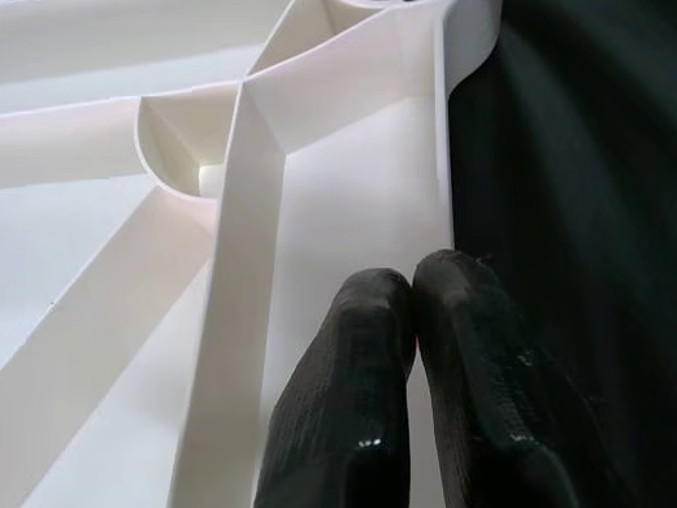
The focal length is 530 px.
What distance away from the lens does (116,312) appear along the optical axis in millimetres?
164

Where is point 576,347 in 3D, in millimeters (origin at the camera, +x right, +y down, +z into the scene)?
(56, 22, 123)

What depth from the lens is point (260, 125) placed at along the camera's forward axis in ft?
0.572

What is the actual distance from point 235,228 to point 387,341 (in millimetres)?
101

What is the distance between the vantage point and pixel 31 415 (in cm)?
15.1

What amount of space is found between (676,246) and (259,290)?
11.5 cm

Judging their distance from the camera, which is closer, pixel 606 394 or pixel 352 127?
pixel 606 394

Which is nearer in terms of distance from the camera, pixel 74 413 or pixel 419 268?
pixel 419 268

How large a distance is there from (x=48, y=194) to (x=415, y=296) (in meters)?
0.162

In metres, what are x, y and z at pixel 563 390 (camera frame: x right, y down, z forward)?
(0.027, 0.016, 0.061)

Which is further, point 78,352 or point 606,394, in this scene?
point 78,352

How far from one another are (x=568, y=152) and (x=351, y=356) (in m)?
0.110

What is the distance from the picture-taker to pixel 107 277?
0.159 m

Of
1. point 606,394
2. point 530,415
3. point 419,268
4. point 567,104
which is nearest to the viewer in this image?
point 530,415

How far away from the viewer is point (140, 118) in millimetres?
151

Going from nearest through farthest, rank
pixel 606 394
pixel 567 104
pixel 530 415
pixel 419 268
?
1. pixel 530 415
2. pixel 419 268
3. pixel 606 394
4. pixel 567 104

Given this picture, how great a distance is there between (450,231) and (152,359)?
0.354 ft

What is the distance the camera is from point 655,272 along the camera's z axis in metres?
0.128

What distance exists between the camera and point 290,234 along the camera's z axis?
17.7 centimetres

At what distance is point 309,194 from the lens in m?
0.182

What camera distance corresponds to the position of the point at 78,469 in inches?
6.31

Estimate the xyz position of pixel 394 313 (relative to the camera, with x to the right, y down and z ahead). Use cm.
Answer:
(0.8, 0.8, 7.1)

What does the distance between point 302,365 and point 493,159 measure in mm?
103
